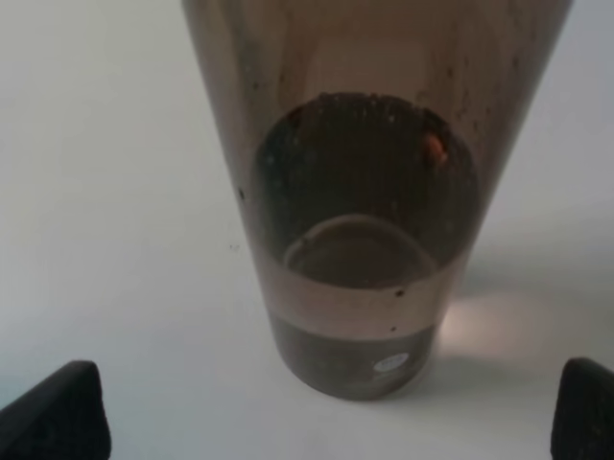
1. In this picture, how far from the camera is pixel [200, 246]? (in inches)
Approximately 9.9 in.
2. In this picture, how far from the camera is pixel [183, 324]? (in inches)
Approximately 9.2 in.
3. In this picture, how far from the camera is pixel [134, 348]? (in inches)
Approximately 9.0 in.
4. In this picture, how far from the camera is pixel [474, 294]? (in inches)
Approximately 9.4 in.
5. In this picture, how far from the camera is pixel [131, 200]? (in inches)
Approximately 10.5 in.
